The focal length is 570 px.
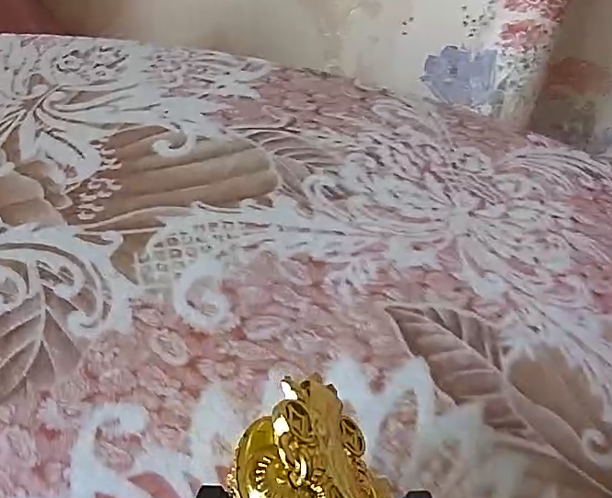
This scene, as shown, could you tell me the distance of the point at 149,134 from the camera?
9.52 inches

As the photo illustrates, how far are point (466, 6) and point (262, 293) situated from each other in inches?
15.38

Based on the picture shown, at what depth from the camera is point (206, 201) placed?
0.710 feet

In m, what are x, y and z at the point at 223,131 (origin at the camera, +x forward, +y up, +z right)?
(0.253, 0.054, -0.037)

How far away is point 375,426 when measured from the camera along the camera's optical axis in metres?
0.162

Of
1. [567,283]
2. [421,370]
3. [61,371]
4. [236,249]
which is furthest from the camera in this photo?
[567,283]

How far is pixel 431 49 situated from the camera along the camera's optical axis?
51.0 centimetres

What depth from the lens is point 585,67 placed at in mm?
507

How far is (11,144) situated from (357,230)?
0.152 m

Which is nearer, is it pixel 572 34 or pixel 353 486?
pixel 353 486

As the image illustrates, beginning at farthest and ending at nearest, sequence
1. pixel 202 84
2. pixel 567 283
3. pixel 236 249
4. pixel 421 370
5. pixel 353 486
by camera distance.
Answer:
1. pixel 202 84
2. pixel 567 283
3. pixel 236 249
4. pixel 421 370
5. pixel 353 486

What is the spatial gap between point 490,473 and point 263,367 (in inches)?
3.05

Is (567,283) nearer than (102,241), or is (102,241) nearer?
(102,241)

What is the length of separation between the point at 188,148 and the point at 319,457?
165mm

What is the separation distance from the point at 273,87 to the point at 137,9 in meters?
0.413

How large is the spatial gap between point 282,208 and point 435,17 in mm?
360

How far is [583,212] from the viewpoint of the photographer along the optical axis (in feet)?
0.920

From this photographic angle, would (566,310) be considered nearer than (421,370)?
No

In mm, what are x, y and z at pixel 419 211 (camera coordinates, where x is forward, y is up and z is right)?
(242, 17, 48)

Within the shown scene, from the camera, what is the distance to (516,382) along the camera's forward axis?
0.186 metres

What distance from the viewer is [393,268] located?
0.697 feet

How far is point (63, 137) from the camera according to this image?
230mm

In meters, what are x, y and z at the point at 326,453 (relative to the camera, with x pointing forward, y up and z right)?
(0.109, -0.041, 0.004)
